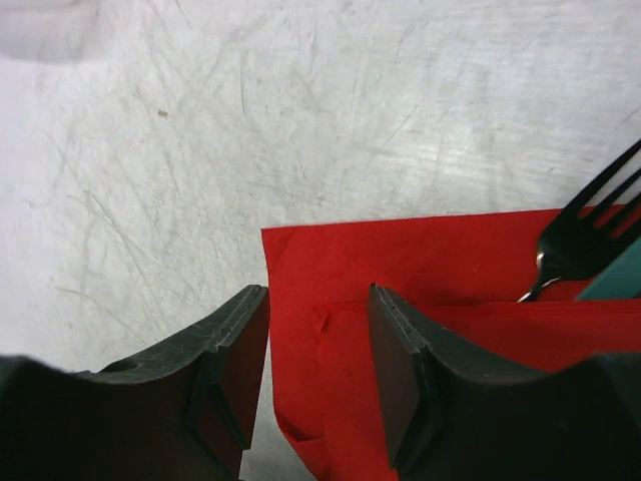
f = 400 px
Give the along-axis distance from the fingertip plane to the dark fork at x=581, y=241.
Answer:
Still 9 millimetres.
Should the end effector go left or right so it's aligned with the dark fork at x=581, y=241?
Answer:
Should be right.
